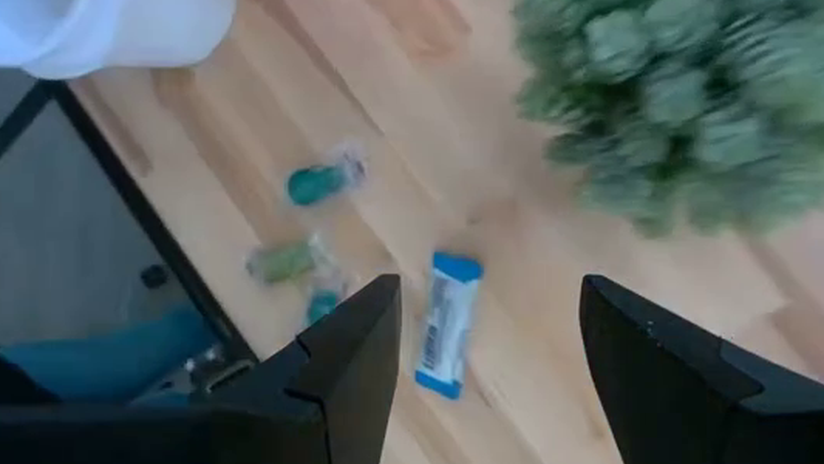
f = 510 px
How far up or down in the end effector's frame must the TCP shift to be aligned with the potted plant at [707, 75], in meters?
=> up 0.043 meters
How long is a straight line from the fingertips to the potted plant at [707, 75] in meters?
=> 0.104 meters
